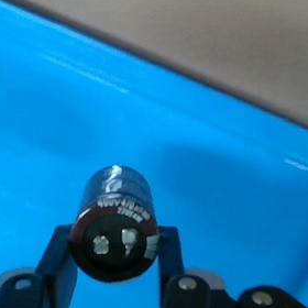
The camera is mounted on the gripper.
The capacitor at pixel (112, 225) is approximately 1 inch in width.
